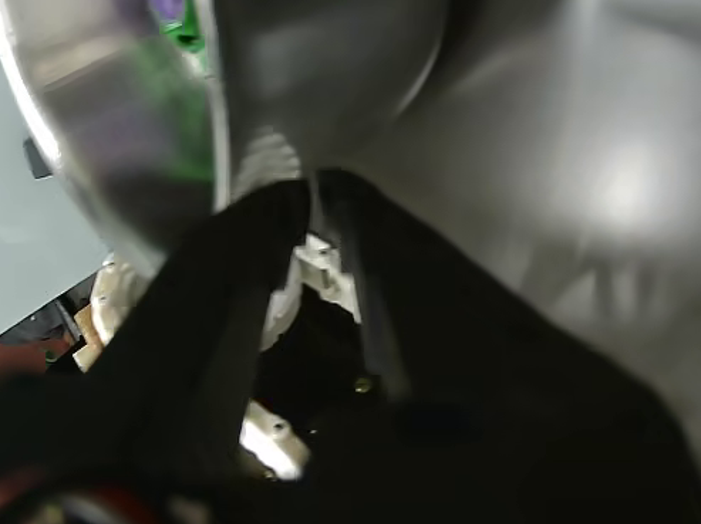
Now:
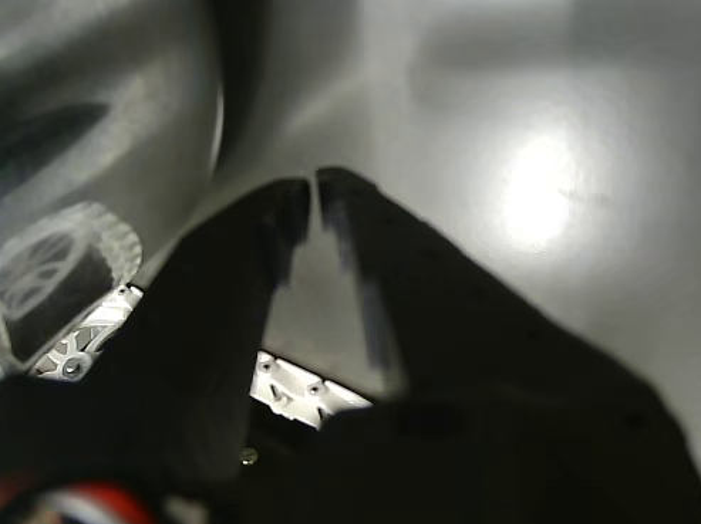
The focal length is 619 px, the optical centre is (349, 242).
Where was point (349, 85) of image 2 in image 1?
[555, 36]
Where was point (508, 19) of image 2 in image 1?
[697, 2]
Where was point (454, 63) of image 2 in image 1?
[649, 30]
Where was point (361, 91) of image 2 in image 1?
[566, 42]
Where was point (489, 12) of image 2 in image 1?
out of view
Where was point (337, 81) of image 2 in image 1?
[545, 31]
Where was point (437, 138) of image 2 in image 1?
[623, 91]
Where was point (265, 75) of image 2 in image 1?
[477, 17]
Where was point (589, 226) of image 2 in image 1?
out of view
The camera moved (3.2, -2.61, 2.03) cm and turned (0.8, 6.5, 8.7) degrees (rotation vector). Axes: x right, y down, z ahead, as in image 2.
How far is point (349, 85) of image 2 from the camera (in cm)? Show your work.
Same point in image 1: (555, 36)
Lens distortion: too large to triangulate
Estimated depth ≈ 15.0 cm
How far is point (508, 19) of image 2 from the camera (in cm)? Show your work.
Same point in image 1: (697, 2)
Lens distortion: too large to triangulate
Estimated depth ≈ 11.4 cm
